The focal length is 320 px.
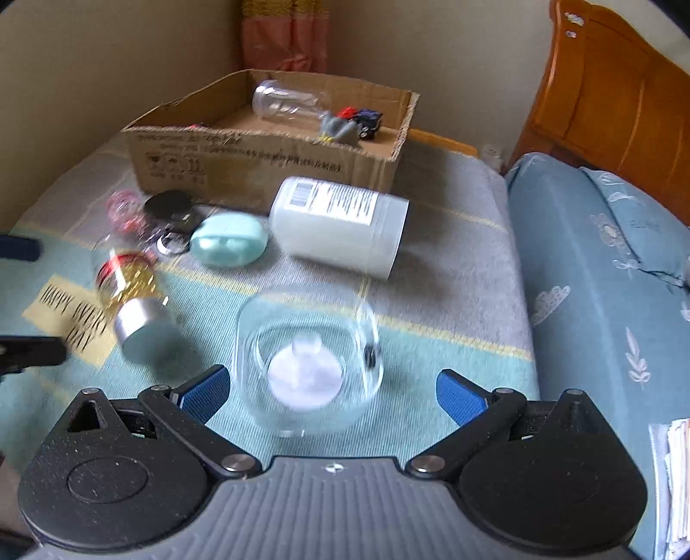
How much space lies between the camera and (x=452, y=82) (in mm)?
861

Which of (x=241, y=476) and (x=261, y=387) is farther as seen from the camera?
(x=261, y=387)

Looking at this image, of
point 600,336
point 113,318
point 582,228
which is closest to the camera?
point 113,318

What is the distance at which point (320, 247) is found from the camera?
204mm

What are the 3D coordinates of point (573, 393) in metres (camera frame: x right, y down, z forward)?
(0.075, 0.031, 0.076)

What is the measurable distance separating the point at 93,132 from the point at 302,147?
460 mm

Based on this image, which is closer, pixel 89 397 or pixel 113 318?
pixel 89 397

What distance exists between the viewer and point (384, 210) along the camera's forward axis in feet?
0.612

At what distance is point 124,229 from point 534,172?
0.937 metres

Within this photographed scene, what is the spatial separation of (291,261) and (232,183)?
0.086 meters

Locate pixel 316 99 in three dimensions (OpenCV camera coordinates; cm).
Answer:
(-2.1, -23.9, 34.0)

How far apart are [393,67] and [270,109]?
0.801 m

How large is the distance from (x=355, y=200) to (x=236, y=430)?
5.93 inches

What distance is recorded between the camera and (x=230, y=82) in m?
0.349

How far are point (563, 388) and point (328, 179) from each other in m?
0.506

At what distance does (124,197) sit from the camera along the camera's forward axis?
23.8cm

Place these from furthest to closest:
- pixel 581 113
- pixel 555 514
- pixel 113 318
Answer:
1. pixel 581 113
2. pixel 113 318
3. pixel 555 514

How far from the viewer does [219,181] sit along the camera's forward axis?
248mm

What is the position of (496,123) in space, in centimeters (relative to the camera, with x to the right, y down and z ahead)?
(58.2, -61.8, 92.3)

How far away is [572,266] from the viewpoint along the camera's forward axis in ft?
1.631

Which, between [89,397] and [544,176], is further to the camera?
[544,176]

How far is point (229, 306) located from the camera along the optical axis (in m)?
0.210

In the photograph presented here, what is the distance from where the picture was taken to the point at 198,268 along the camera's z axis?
228 millimetres
